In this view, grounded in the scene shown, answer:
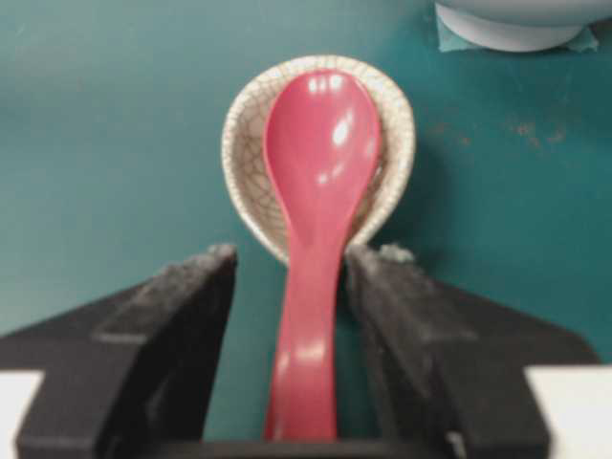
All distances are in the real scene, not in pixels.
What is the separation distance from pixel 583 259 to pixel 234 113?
0.128 metres

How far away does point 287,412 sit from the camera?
0.489ft

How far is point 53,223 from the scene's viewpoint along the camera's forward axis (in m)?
0.227

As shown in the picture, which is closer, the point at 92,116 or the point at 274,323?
the point at 274,323

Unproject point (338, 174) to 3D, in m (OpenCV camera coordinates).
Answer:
(0.012, -0.021, 0.208)

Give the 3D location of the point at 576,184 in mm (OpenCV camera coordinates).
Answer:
(99, -20, 224)

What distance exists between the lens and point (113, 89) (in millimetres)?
273

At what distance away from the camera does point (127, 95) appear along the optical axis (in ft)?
0.886

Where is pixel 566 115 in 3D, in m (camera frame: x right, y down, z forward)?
(0.105, -0.049, 0.246)

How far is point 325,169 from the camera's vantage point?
21.0cm

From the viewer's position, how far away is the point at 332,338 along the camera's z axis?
16.1cm

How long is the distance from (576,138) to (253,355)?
14.9cm

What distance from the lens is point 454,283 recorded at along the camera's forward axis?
20.2 centimetres

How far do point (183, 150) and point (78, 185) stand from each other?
42 mm

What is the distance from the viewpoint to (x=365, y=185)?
0.661 feet

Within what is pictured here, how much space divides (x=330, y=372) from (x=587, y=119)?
16.1cm

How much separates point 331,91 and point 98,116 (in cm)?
10.4

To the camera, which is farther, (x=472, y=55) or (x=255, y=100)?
(x=472, y=55)

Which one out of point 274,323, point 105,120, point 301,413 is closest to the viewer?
point 301,413

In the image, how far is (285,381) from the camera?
0.507 ft

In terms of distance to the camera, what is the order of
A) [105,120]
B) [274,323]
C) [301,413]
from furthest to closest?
[105,120], [274,323], [301,413]

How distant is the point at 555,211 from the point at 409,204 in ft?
0.165

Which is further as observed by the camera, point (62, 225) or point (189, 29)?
point (189, 29)
